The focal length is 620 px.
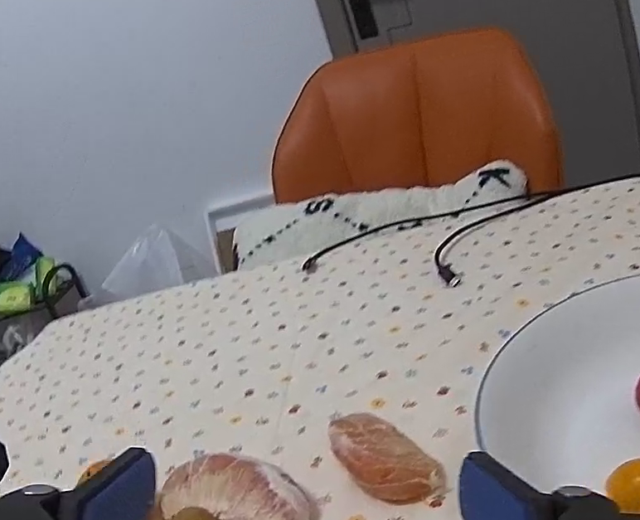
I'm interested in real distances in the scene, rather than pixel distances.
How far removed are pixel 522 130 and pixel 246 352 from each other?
1.848ft

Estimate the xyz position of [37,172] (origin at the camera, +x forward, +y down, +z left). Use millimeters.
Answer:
(1860, -296, 911)

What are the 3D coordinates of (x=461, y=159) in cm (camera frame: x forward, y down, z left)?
(93.2, -15.6, -21.7)

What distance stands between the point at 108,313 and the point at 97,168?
4.457 feet

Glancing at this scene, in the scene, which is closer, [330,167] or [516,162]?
[516,162]

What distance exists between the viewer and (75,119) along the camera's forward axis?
5.875ft

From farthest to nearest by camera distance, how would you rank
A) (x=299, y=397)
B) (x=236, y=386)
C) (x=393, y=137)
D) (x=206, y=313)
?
(x=393, y=137) > (x=206, y=313) > (x=236, y=386) > (x=299, y=397)

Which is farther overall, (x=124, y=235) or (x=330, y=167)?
(x=124, y=235)

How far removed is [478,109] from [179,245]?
3.548ft

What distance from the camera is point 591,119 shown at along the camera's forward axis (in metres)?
1.663

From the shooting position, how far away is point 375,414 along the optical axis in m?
0.328

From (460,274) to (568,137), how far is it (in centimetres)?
142.3

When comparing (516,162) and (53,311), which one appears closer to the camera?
(516,162)

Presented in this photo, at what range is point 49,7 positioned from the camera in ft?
5.463

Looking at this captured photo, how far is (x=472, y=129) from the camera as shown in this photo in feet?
2.970

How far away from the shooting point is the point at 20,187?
1882mm

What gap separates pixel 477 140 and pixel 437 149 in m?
0.075

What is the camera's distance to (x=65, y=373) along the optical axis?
19.81 inches

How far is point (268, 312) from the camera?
49.9 cm

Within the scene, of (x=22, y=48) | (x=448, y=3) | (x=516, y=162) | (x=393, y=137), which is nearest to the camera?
(x=516, y=162)

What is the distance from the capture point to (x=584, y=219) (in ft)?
1.618

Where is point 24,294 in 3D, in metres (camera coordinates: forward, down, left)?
(1.771, 0.095, 0.914)

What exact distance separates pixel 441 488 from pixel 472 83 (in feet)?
2.464
